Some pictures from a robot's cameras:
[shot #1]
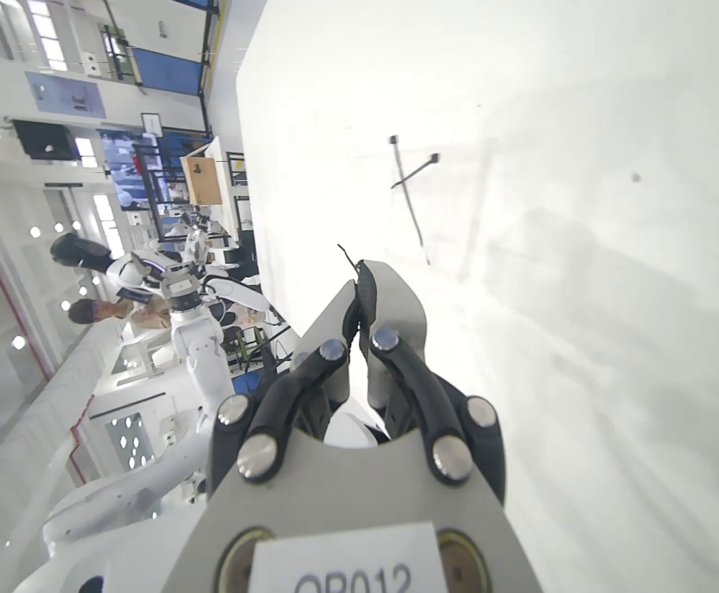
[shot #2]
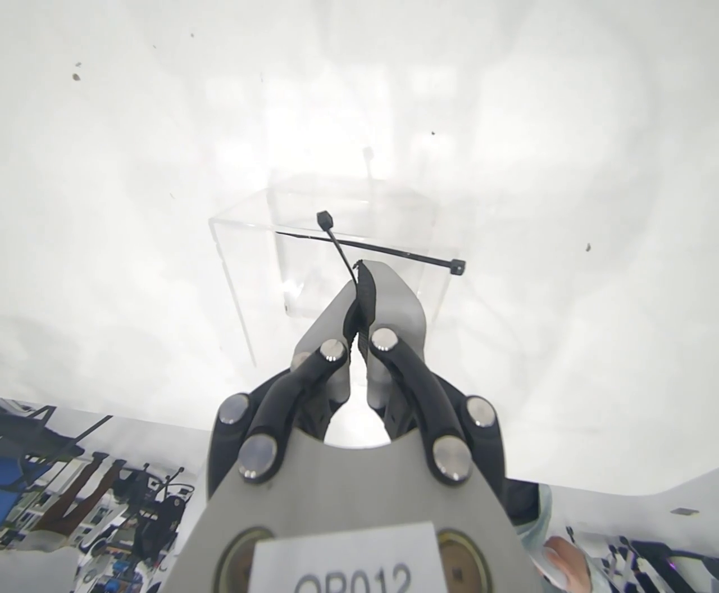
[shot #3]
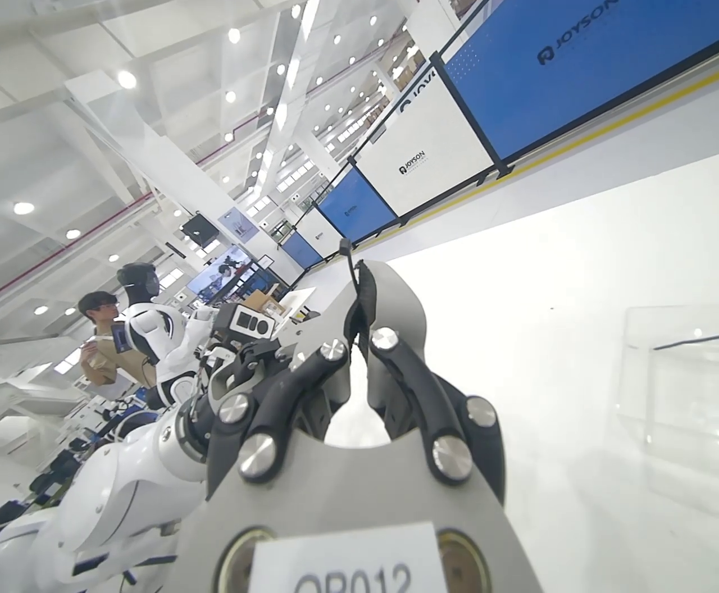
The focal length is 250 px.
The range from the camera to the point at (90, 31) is 250.0 centimetres.
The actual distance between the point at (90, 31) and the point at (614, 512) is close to 471.7 centimetres.
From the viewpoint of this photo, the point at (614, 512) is 16.3 centimetres away.
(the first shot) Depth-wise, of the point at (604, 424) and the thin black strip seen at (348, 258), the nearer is the point at (604, 424).
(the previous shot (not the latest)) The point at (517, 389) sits 18.9 centimetres from the camera.
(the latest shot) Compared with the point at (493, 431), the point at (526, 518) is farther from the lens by 12.5 centimetres.
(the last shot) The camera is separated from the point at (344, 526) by 4.8 centimetres.
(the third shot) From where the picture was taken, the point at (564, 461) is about 19.8 centimetres away.
